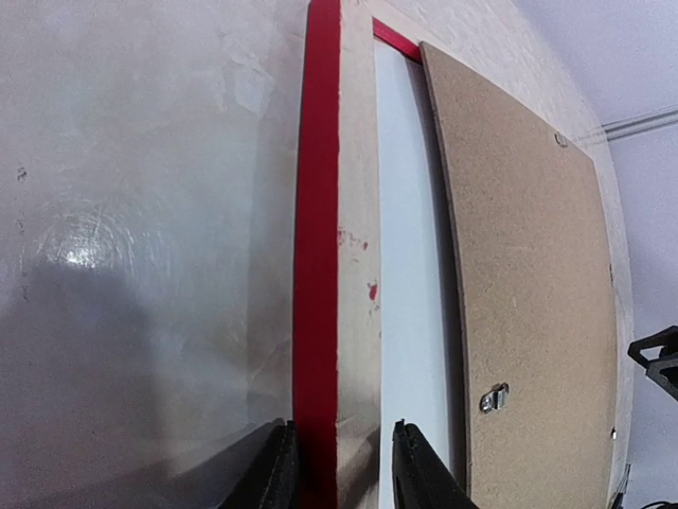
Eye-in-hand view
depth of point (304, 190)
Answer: 10.7 centimeters.
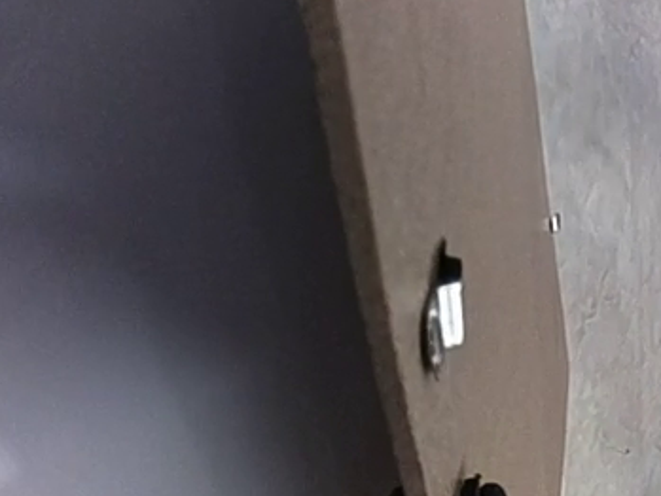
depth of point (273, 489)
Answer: 22.8 centimeters.
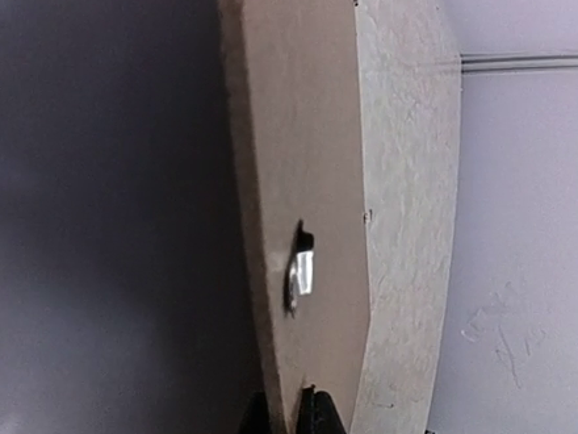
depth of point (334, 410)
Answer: 8.3 centimeters.
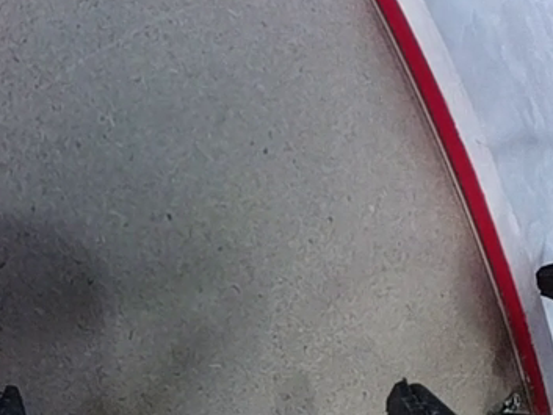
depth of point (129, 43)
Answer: 12.2 centimeters.
